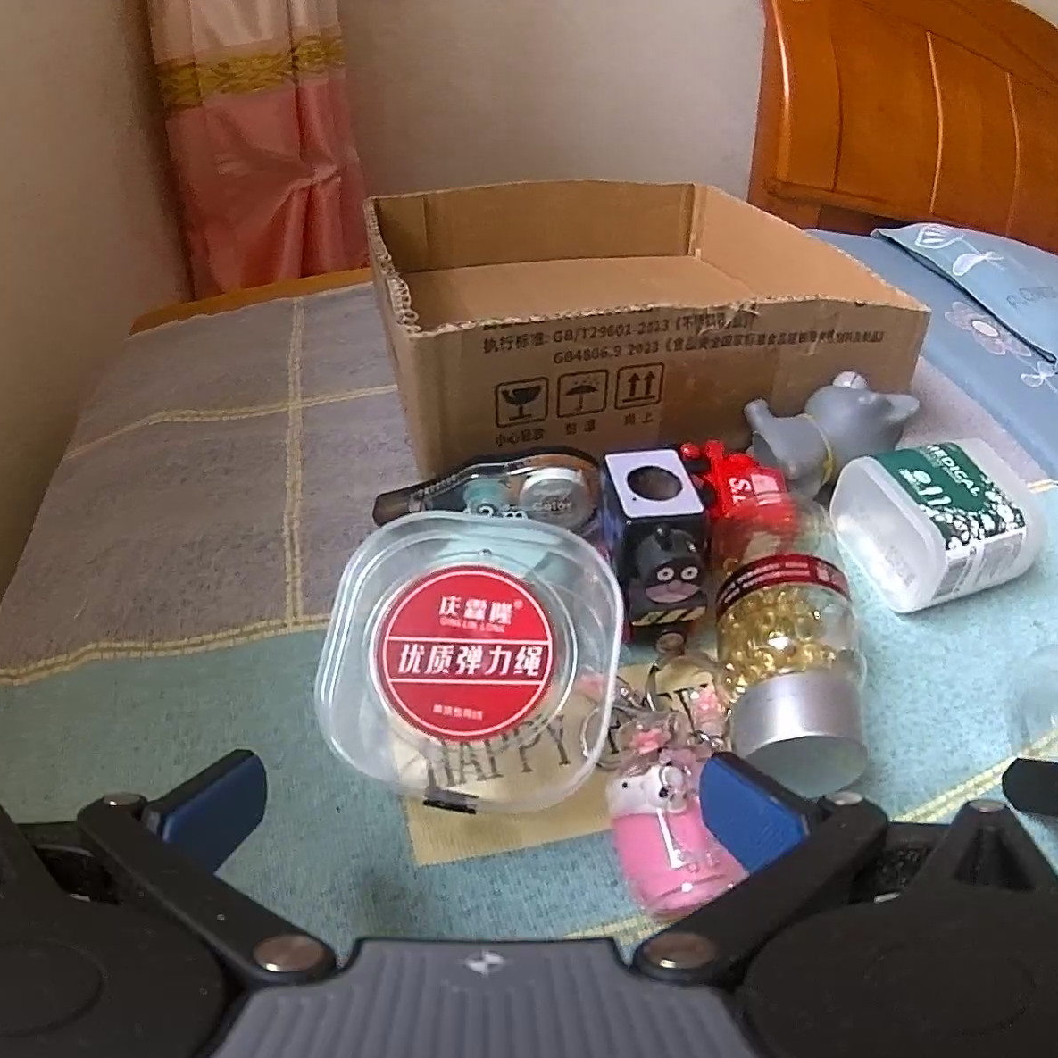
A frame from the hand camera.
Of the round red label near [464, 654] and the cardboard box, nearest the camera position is the round red label.
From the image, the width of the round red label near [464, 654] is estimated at 4.3 cm.
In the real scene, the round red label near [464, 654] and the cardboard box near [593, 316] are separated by 13.2 cm, point to point.
